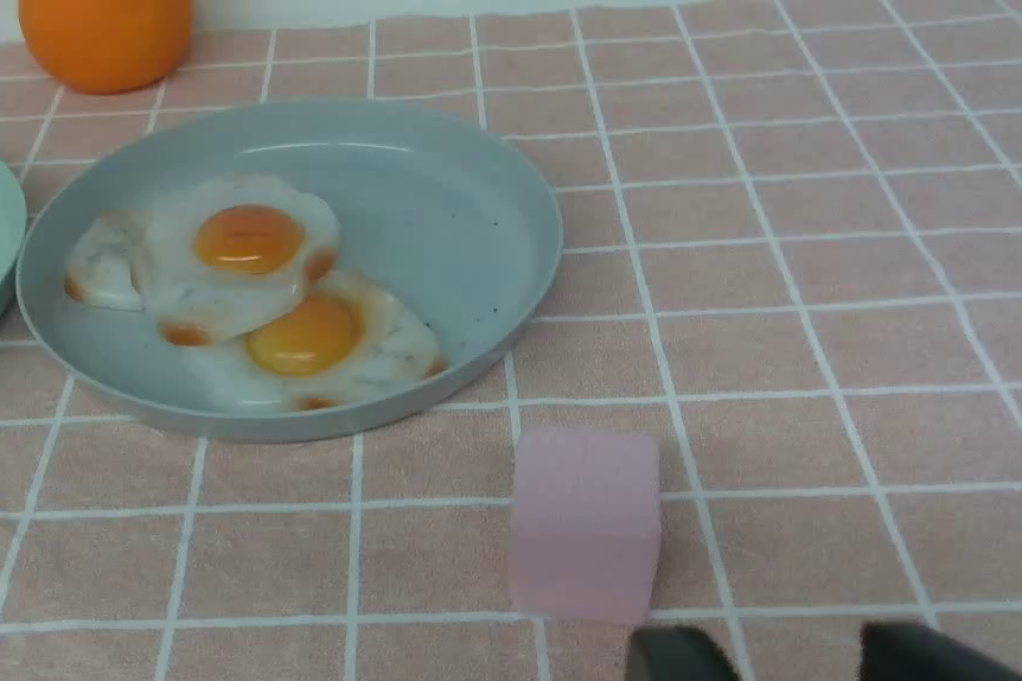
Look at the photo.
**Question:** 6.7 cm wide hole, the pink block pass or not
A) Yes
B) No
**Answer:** A

